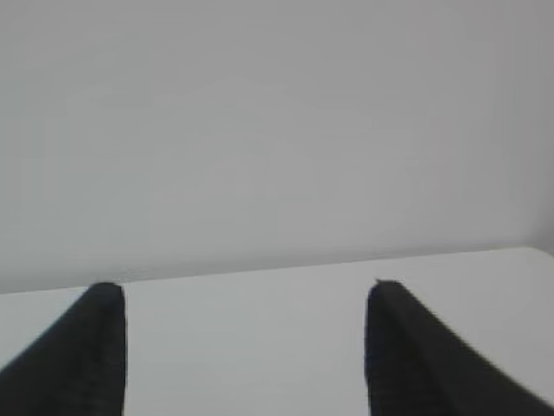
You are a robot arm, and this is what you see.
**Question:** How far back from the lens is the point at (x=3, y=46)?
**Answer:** The camera is 0.425 m from the point at (x=3, y=46).

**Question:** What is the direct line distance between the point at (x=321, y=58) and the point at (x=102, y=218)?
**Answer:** ~0.233 m

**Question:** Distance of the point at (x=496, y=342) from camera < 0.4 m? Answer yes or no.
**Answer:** no

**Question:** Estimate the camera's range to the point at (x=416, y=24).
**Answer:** It's roughly 0.592 m from the lens.

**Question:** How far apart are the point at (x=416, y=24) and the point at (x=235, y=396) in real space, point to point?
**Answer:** Somewhere around 0.359 m.

